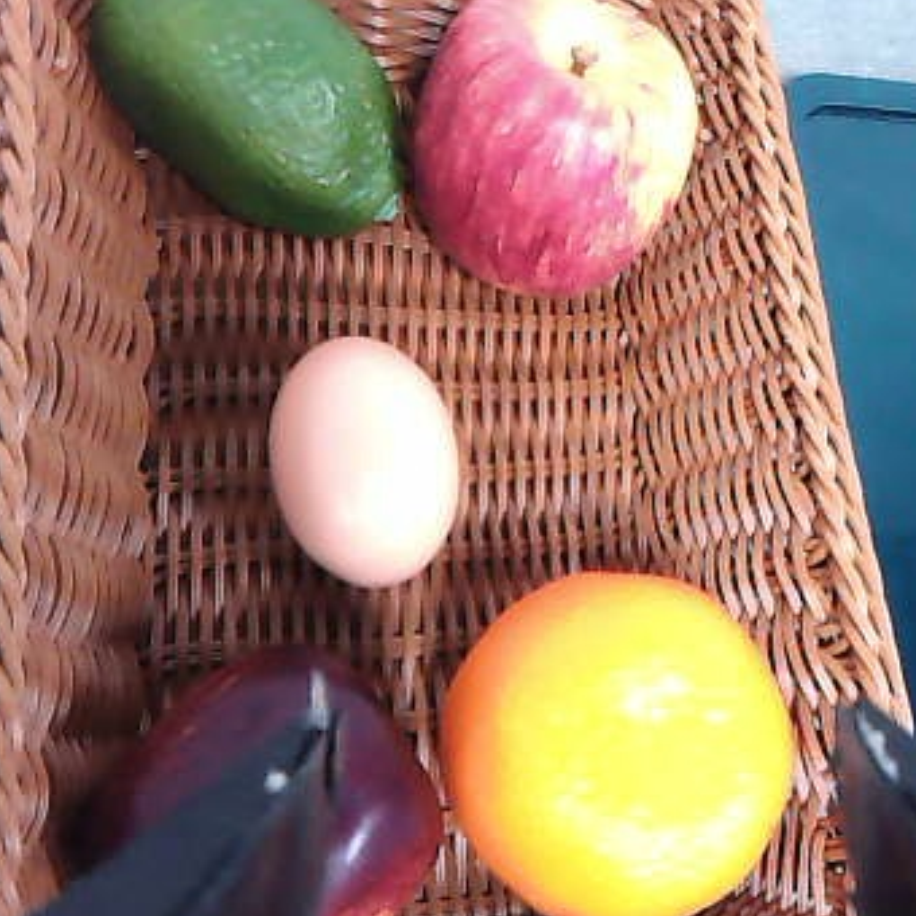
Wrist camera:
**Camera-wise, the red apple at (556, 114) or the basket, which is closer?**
the red apple

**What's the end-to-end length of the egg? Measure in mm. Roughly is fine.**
59 millimeters

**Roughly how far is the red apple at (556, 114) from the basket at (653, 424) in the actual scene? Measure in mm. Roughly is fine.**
94 millimeters

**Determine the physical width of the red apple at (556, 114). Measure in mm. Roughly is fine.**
68 millimeters

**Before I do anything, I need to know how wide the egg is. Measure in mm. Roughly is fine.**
42 millimeters

